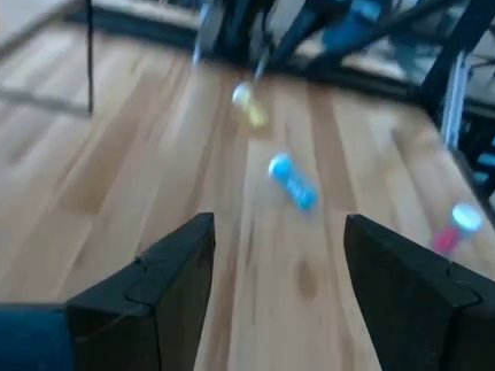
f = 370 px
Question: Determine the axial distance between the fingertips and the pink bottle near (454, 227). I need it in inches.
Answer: 9.1 in

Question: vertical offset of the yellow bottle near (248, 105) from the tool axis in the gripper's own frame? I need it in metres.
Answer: down: 0.040 m

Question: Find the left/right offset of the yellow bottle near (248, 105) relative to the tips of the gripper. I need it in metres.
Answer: left: 0.018 m

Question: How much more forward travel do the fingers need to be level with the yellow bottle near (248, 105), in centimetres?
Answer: 41.9 cm

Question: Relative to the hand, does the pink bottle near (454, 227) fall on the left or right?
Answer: right

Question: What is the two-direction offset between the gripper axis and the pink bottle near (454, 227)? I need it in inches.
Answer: right: 7.5 in, then down: 5.0 in

